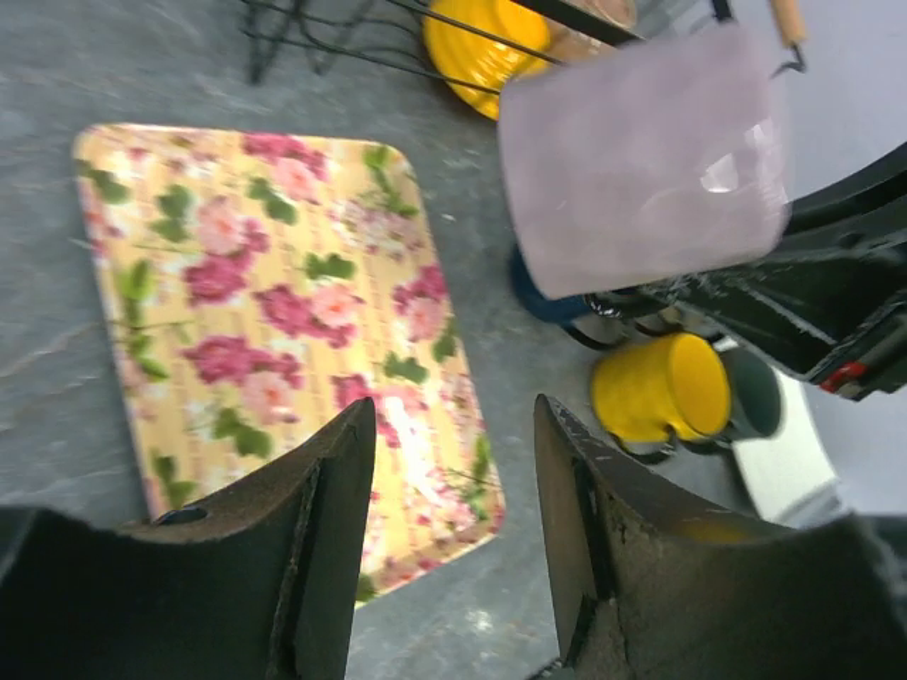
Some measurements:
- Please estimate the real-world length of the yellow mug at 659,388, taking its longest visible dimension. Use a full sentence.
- The estimate for the length of the yellow mug at 659,388 is 11.5 centimeters.
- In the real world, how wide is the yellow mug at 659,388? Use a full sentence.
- Measured across, the yellow mug at 659,388 comes to 8.2 centimeters.
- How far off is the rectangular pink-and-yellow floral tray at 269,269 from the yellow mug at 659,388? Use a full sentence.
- The real-world distance between the yellow mug at 659,388 and the rectangular pink-and-yellow floral tray at 269,269 is approximately 30.3 centimeters.
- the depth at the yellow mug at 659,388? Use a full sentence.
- The yellow mug at 659,388 sits 43.9 centimeters from the camera.
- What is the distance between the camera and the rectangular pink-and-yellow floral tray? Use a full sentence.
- Judging by eye, the rectangular pink-and-yellow floral tray is 34.4 centimeters from the camera.
